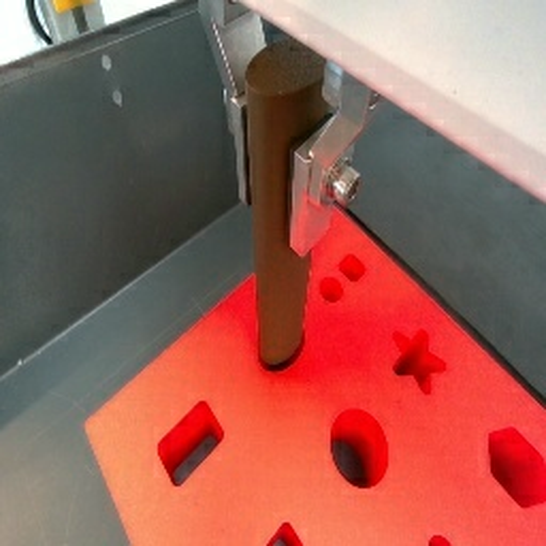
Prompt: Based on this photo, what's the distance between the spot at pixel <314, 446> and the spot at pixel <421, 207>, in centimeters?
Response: It's about 21.1 cm.

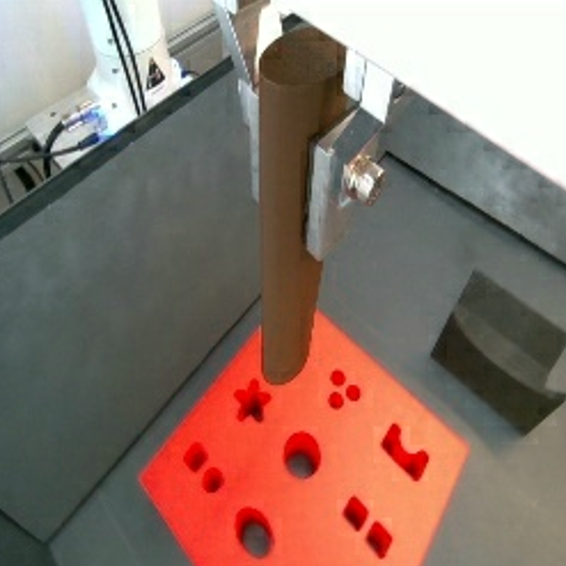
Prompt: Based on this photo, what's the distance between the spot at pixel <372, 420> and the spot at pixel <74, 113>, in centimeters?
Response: It's about 59.6 cm.

